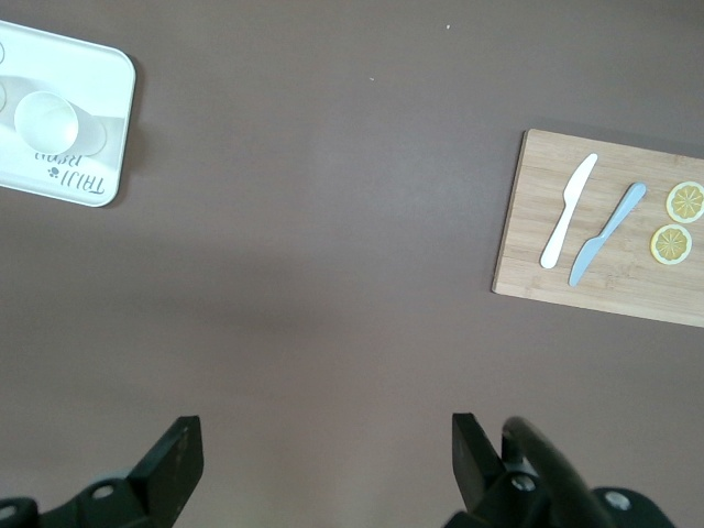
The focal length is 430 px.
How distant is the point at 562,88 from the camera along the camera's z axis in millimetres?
600

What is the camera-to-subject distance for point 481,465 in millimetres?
116

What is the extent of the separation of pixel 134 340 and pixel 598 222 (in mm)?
709

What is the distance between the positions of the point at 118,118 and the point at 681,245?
834 mm

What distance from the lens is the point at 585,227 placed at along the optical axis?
0.610m

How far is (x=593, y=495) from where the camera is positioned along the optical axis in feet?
0.317

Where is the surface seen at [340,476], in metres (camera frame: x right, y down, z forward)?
(-0.022, 0.336, 0.673)

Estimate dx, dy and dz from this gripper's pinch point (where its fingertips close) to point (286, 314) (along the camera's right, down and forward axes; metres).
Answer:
(-0.091, 0.013, 0.475)

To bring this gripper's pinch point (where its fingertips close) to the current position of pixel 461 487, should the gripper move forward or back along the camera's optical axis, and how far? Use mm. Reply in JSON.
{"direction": "back", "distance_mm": 30}

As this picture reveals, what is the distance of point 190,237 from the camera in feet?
2.046

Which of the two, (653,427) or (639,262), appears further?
(653,427)

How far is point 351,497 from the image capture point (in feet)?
2.223

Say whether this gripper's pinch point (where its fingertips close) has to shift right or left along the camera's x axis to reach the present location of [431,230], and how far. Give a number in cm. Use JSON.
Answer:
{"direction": "right", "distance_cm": 12.4}

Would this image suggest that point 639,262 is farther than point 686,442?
No

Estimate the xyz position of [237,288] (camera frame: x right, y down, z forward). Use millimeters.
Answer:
(-174, 34, 634)

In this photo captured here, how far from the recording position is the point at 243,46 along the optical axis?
59.1cm

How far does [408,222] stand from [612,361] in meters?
0.383

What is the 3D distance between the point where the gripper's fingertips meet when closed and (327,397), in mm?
514

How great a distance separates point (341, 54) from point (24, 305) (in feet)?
1.961

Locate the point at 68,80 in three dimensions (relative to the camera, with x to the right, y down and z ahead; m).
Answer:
(-0.402, -0.260, 0.593)

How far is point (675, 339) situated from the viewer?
64.7cm

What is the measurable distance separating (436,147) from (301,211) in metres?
0.214

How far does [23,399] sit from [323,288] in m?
0.499

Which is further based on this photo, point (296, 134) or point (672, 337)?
point (672, 337)

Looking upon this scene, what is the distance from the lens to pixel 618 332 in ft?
2.117
